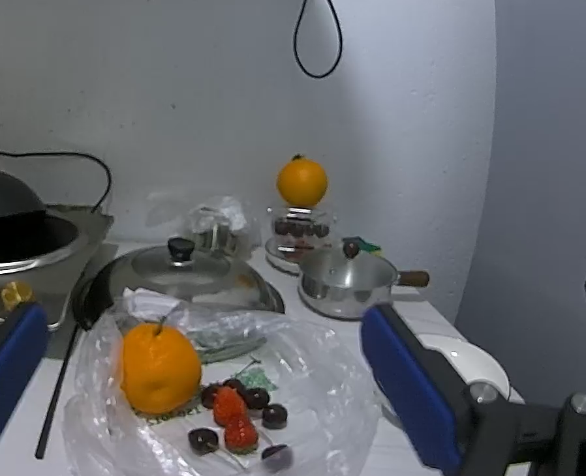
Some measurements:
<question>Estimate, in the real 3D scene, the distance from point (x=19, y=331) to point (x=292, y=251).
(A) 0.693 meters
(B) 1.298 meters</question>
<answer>A</answer>
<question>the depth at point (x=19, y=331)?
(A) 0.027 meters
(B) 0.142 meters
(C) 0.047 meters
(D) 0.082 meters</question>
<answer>D</answer>
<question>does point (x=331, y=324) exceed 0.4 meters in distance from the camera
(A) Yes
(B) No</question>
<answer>A</answer>
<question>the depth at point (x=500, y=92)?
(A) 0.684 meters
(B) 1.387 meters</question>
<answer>A</answer>
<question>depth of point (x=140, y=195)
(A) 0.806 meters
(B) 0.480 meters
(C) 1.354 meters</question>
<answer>A</answer>
